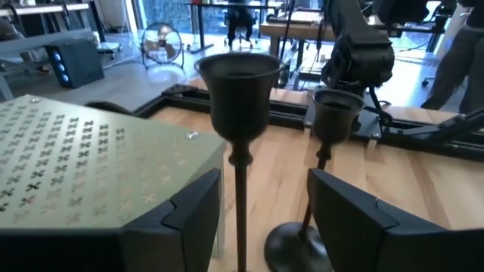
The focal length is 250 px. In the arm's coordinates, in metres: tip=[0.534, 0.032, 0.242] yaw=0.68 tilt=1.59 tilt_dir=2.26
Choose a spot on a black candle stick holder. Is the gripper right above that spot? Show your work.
Black candle stick holder: pixel (238, 99)
Where the gripper would land: (266, 181)
Offset right in the picture ≈ -0.013 m
Offset up in the picture ≈ -0.010 m, ignoring height (the point only appears above the landing spot because of the viewpoint)
Picture right, in the arm's axes = (cos(yaw), sin(yaw)) = (cos(0.68), sin(0.68)) = (0.778, 0.629)
Picture up, in the arm's axes = (-sin(yaw), cos(yaw)) = (-0.629, 0.778)
Move = offset right × picture right + offset up × picture up = -0.013 × (0.778, 0.629) + (-0.010) × (-0.629, 0.778) = (-0.004, -0.016) m
New position = tip + move = (0.534, 0.032) + (-0.004, -0.016) = (0.530, 0.016) m
Distance to move = √((-0.004)² + (-0.016)²) = 0.016 m
Lined up (within 0.02 m)? 0.016 < 0.02, so yes
